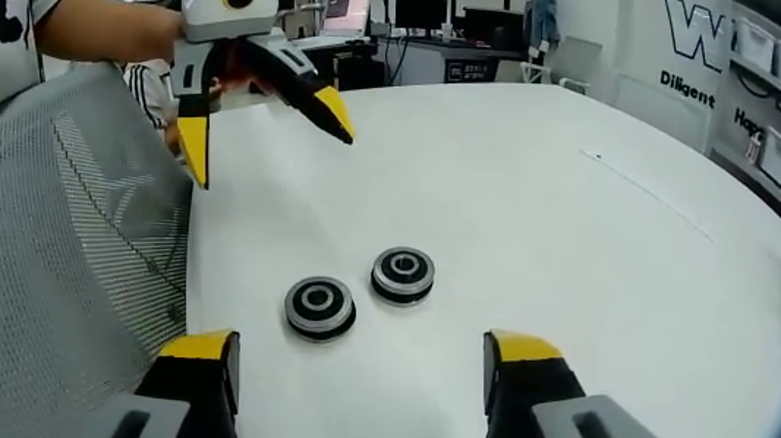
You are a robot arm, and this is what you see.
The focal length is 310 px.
> I'm curious how wide the wheels is. No need to be exact. Tell me briefly.
Somewhere near 43 mm.
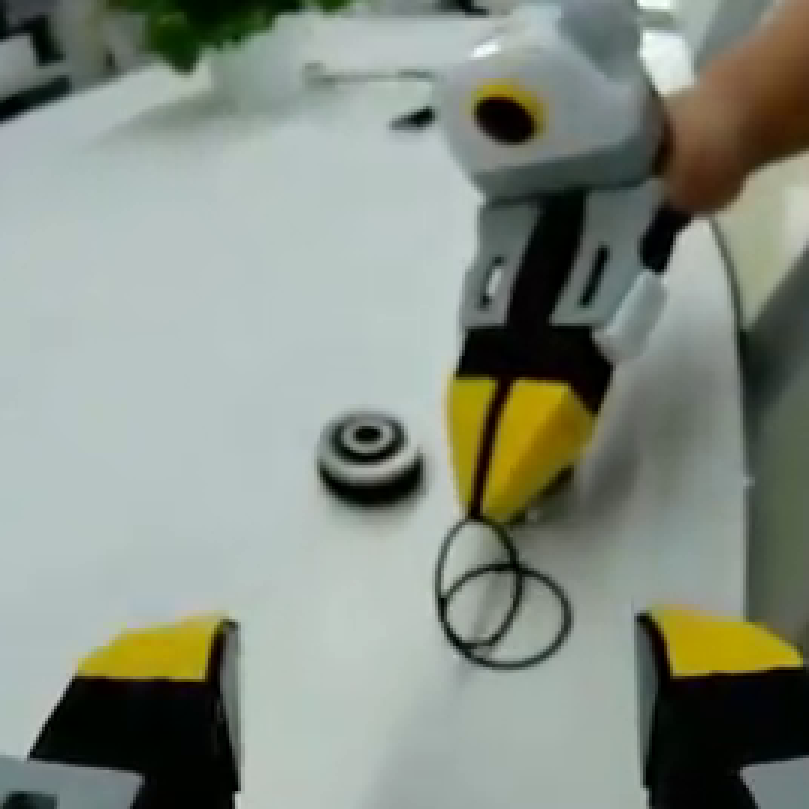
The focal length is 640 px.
> I'm curious how wide the wheel is. No need to be exact. Tell me briefly.
Somewhere near 41 mm.
